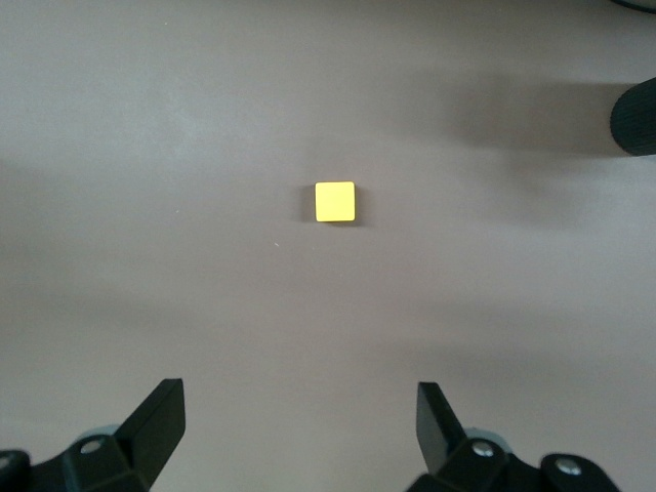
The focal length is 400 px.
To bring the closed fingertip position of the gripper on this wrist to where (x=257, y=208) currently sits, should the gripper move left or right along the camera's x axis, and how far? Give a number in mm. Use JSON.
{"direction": "left", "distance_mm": 93}

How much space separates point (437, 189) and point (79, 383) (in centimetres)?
61.4

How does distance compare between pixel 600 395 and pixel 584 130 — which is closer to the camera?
pixel 584 130

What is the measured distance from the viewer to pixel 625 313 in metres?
0.57

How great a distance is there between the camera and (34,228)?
1.892 feet

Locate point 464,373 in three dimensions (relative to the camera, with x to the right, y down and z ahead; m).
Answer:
(0.199, 0.187, 0.587)

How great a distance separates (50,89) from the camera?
1.803 ft

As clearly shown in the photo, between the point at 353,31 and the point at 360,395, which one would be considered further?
the point at 360,395

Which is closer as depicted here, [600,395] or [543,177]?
[543,177]

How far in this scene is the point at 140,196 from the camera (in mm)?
566

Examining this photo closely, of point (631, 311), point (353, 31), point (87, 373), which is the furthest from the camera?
point (87, 373)

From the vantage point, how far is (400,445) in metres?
0.60

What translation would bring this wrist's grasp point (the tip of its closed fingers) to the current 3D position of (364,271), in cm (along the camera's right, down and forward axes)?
(5.9, -2.6, 40.7)

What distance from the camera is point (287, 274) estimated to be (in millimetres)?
575

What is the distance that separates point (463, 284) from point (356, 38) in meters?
0.37

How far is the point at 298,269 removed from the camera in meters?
0.57

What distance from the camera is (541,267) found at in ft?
1.85

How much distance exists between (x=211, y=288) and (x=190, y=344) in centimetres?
9.5

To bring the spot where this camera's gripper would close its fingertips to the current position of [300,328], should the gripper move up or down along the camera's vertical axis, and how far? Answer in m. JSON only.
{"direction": "down", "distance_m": 0.059}

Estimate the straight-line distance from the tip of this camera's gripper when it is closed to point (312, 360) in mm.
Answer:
441

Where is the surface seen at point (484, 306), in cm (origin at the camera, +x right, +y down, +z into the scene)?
(22.3, 8.6, 57.3)

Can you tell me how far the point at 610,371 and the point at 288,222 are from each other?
1.708ft

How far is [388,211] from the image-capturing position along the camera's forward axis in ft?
1.83

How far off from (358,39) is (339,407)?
0.53m

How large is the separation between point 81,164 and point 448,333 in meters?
0.58

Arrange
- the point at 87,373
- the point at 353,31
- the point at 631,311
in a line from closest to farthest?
1. the point at 353,31
2. the point at 631,311
3. the point at 87,373

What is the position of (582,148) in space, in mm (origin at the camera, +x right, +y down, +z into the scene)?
(346, -137, 540)
